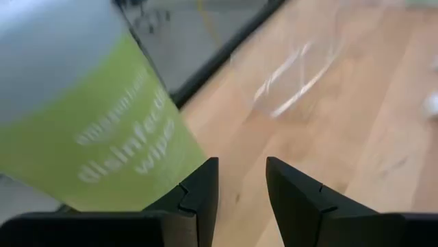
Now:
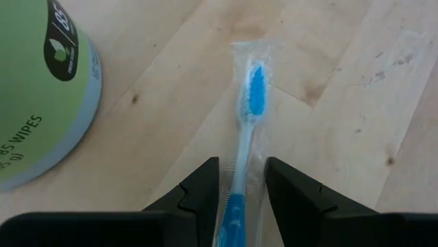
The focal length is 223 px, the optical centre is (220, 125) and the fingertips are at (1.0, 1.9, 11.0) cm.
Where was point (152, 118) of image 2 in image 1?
[248, 209]
